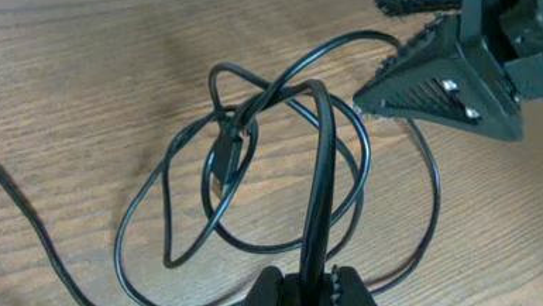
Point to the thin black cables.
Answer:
(318, 174)

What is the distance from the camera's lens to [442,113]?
0.690ft

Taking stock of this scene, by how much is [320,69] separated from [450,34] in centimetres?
24.6

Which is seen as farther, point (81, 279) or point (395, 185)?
point (395, 185)

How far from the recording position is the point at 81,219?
36.2cm

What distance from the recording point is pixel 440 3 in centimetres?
25.2

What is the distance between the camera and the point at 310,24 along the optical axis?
16.64 inches

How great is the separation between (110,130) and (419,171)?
0.880ft

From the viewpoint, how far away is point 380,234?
1.298 ft

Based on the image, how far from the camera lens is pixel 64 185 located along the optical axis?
0.365 metres

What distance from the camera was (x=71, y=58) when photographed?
383 millimetres

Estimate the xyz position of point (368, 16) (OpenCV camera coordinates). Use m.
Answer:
(0.095, -0.133, 0.434)

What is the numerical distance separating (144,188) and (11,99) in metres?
0.123

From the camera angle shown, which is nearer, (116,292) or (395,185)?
(116,292)

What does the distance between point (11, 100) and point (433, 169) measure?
0.357 meters

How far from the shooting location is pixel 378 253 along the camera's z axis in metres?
0.392

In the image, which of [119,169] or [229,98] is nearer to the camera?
[119,169]

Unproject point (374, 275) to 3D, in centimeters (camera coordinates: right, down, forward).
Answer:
(8.8, 10.4, 38.8)
